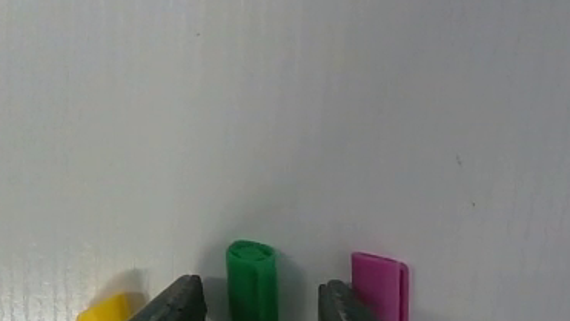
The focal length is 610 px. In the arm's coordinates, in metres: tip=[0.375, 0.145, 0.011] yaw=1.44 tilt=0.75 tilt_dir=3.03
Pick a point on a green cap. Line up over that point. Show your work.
Green cap: pixel (252, 286)
Going straight down, the gripper lands at: (271, 285)
Offset right in the image ≈ -0.004 m
Offset up in the image ≈ 0.001 m
Image right, in the arm's axes = (cos(yaw), sin(yaw)) = (cos(1.44), sin(1.44)) = (0.130, 0.991)
Image up, in the arm's axes = (-sin(yaw), cos(yaw)) = (-0.991, 0.130)
Move = offset right × image right + offset up × image up = -0.004 × (0.130, 0.991) + 0.001 × (-0.991, 0.130) = (-0.002, -0.004) m
New position = tip + move = (0.375, 0.145) + (-0.002, -0.004) = (0.373, 0.141) m
Distance to move = √((-0.002)² + (-0.004)²) = 0.004 m
Already lined up (within 0.02 m)? 0.004 < 0.02, so yes
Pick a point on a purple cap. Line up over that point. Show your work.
Purple cap: pixel (380, 278)
Going straight down, the gripper lands at: (271, 285)
Offset right in the image ≈ 0.026 m
Offset up in the image ≈ 0.002 m
Image right, in the arm's axes = (cos(yaw), sin(yaw)) = (cos(1.44), sin(1.44)) = (0.130, 0.991)
Image up, in the arm's axes = (-sin(yaw), cos(yaw)) = (-0.991, 0.130)
Move = offset right × image right + offset up × image up = 0.026 × (0.130, 0.991) + 0.002 × (-0.991, 0.130) = (0.001, 0.026) m
New position = tip + move = (0.375, 0.145) + (0.001, 0.026) = (0.376, 0.171) m
Distance to move = √(0.001² + 0.026²) = 0.026 m
Already lined up (within 0.02 m)? 0.026 ≥ 0.02, so no
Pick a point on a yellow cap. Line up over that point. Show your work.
Yellow cap: pixel (109, 312)
Going straight down, the gripper lands at: (271, 285)
Offset right in the image ≈ -0.039 m
Offset up in the image ≈ -0.006 m
Image right, in the arm's axes = (cos(yaw), sin(yaw)) = (cos(1.44), sin(1.44)) = (0.130, 0.991)
Image up, in the arm's axes = (-sin(yaw), cos(yaw)) = (-0.991, 0.130)
Move = offset right × image right + offset up × image up = -0.039 × (0.130, 0.991) + (-0.006) × (-0.991, 0.130) = (0.001, -0.039) m
New position = tip + move = (0.375, 0.145) + (0.001, -0.039) = (0.376, 0.106) m
Distance to move = √(0.001² + (-0.039)²) = 0.039 m
Already lined up (within 0.02 m)? 0.039 ≥ 0.02, so no
